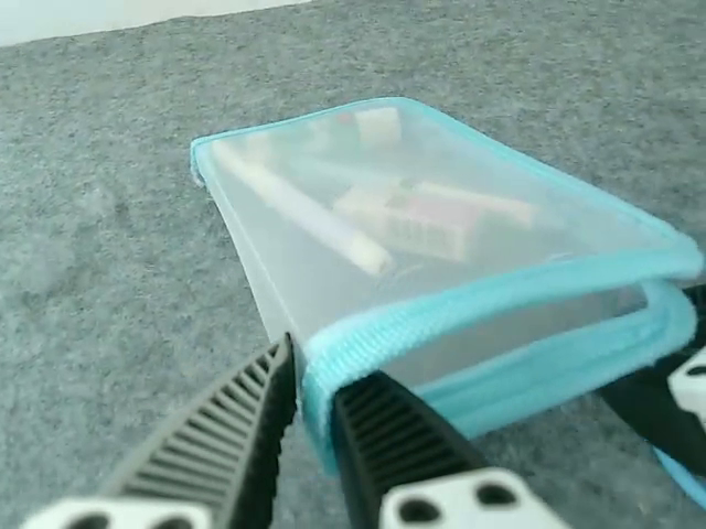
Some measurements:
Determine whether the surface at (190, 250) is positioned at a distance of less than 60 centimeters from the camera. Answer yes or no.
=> Yes.
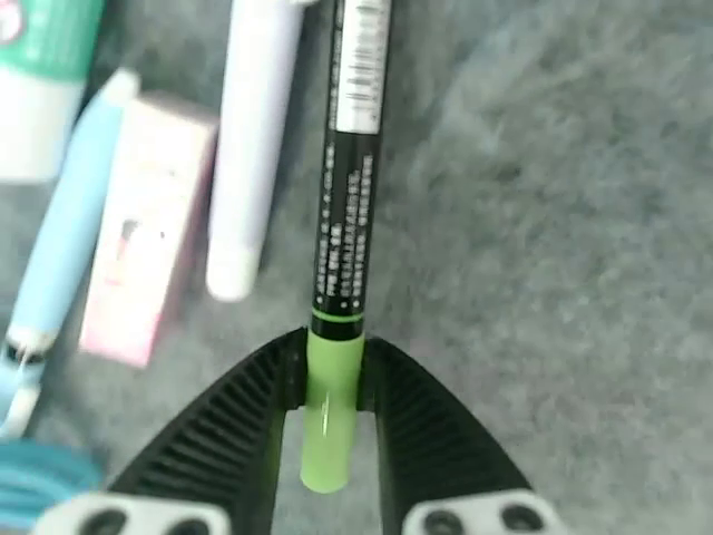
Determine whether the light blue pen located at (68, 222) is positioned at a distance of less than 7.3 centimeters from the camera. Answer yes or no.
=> No.
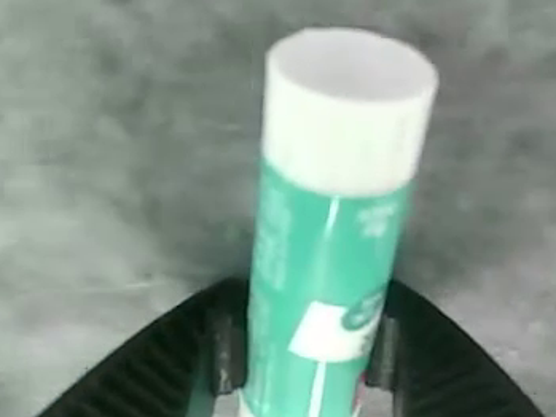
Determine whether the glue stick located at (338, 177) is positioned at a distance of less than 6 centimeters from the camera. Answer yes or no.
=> No.
